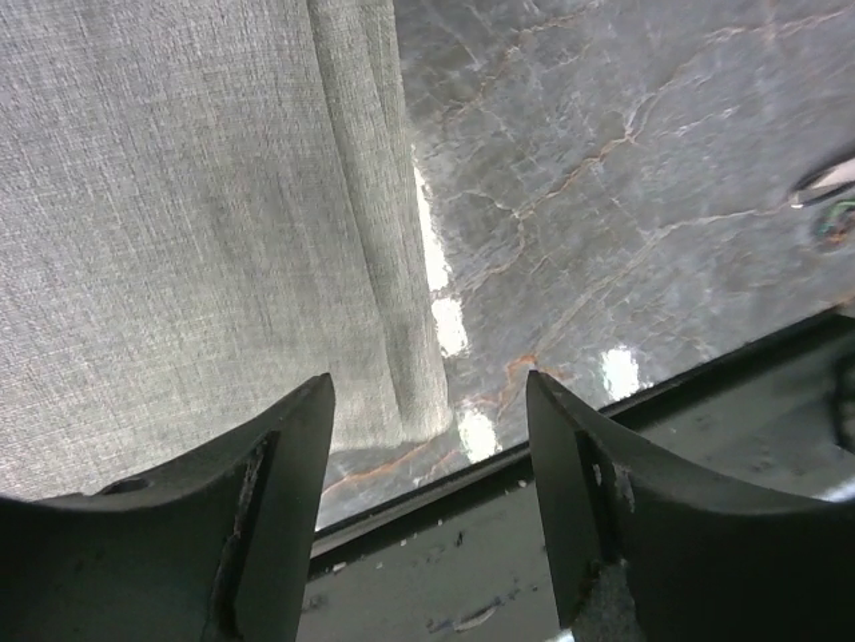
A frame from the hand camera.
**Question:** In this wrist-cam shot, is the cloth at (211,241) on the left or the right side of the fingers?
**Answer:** I'm going with left.

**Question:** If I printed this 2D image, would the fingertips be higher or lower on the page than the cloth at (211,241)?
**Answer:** In the 2D image, the fingertips appear lower than the cloth at (211,241).

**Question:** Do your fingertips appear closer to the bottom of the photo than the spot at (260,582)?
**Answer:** No.

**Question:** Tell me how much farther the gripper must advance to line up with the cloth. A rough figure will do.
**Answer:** 4 cm or so.

